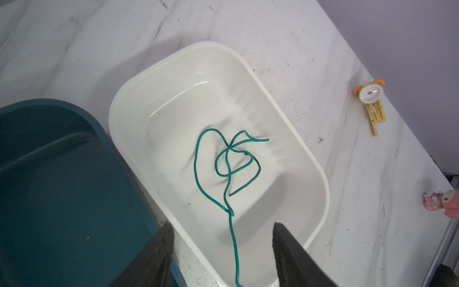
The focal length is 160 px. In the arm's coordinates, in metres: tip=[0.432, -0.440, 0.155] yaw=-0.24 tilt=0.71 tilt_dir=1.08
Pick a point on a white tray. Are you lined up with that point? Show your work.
White tray: pixel (318, 170)
Spot straight below the gripper: (204, 203)
Offset right in the picture ≈ 0.131 m
Offset up in the picture ≈ 0.038 m
Picture right, in the arm's axes = (cos(yaw), sin(yaw)) = (cos(-0.24), sin(-0.24)) = (0.971, -0.238)
Picture up, in the arm's axes = (-sin(yaw), cos(yaw)) = (0.238, 0.971)
Move = offset right × picture right + offset up × picture up = 0.131 × (0.971, -0.238) + 0.038 × (0.238, 0.971) = (0.136, 0.006) m
New position = tip + move = (0.432, -0.440) + (0.136, 0.006) = (0.568, -0.434) m
Length of the move = √(0.136² + 0.006²) = 0.136 m
Lined up (within 0.02 m)? 0.136 ≥ 0.02, so no
